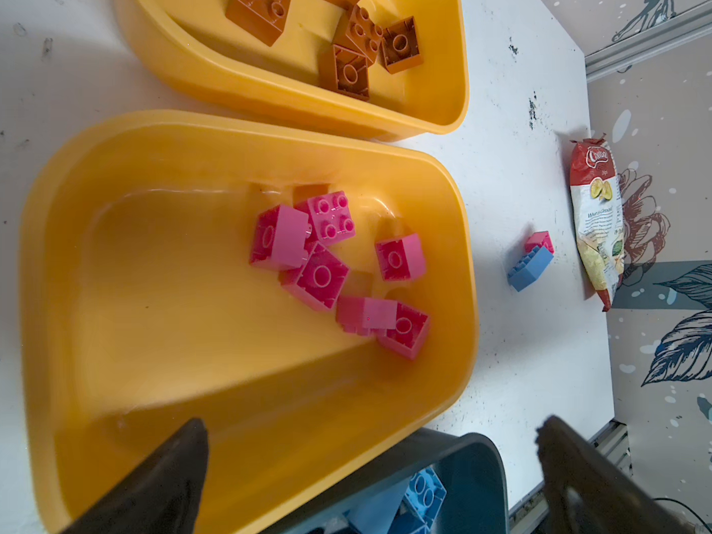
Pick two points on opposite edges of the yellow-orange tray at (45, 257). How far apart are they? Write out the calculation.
Physical size: about 24.6 cm
Edge pixels: (20, 329), (478, 329)
Apparent size = 478 - 20 = 458 px
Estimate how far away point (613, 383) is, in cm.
70.5
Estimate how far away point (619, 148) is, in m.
0.733
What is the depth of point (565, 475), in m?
0.082
